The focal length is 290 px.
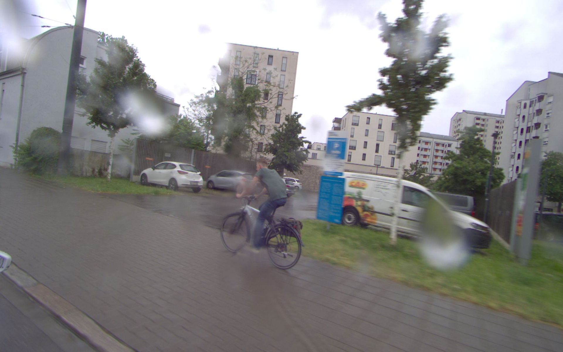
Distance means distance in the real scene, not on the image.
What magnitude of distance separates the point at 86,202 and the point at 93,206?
823mm

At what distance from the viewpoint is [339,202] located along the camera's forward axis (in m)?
7.84

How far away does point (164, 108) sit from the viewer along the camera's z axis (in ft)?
79.5

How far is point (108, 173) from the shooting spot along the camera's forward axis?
17.2 metres

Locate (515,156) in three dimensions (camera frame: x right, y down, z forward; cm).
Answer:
(5063, -574, 6310)

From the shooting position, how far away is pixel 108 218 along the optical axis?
279 inches

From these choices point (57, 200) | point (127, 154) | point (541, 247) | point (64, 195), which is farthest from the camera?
point (127, 154)

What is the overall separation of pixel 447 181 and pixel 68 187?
22.2m

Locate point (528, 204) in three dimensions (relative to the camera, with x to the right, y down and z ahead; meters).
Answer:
(6.38, 0.52, 7.50)

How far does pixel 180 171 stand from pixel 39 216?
8.26m

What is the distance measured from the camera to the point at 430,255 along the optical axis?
252 inches

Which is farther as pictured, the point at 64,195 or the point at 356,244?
the point at 64,195

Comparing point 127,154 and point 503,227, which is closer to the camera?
point 503,227

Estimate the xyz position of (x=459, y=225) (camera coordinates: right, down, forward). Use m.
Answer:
(4.81, 1.10, 7.89)

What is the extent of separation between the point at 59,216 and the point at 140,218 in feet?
5.55

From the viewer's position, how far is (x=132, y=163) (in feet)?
55.3

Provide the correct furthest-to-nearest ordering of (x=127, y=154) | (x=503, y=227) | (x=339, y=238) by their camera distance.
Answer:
(x=127, y=154) → (x=503, y=227) → (x=339, y=238)

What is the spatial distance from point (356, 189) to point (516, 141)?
72.7 m

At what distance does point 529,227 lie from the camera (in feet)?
24.5

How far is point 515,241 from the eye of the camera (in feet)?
29.8

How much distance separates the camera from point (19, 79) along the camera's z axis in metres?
17.3

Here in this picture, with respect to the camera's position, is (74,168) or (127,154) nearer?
(74,168)

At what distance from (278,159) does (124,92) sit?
42.3 ft
